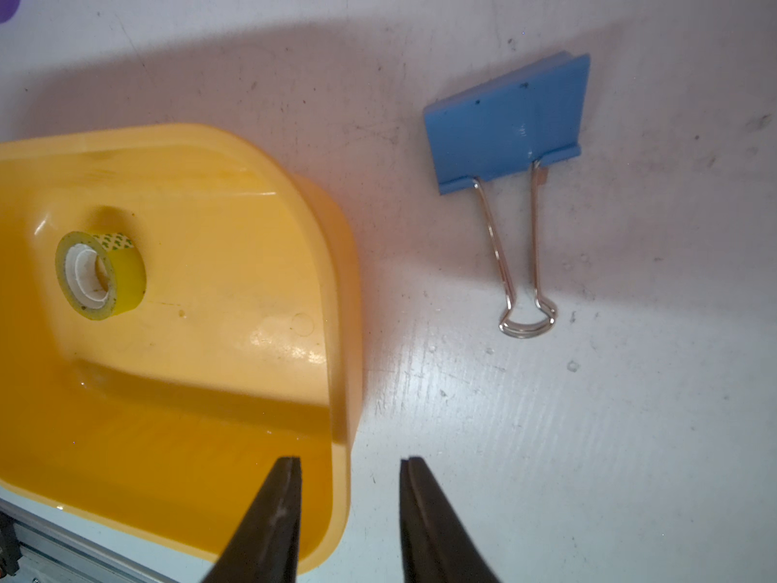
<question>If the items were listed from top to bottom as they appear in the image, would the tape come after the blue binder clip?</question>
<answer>yes</answer>
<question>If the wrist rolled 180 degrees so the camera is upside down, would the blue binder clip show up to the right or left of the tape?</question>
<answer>left</answer>
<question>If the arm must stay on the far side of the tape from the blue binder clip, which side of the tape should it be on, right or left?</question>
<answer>left</answer>
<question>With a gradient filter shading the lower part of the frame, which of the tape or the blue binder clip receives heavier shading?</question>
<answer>the tape</answer>
